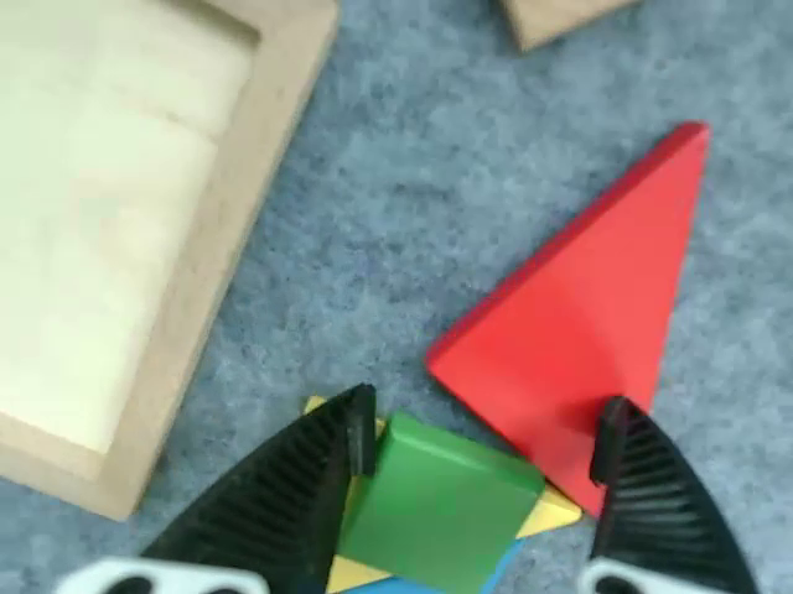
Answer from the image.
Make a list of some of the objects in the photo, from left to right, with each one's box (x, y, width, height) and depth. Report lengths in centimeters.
1. wooden tray: [0, 0, 338, 520]; 10.5 cm
2. wooden block: [304, 395, 86, 198]; 13.2 cm
3. yellow block: [305, 396, 277, 198]; 12.5 cm
4. red triangle block: [427, 123, 282, 393]; 10.8 cm
5. wooden block: [517, 484, 65, 54]; 12.5 cm

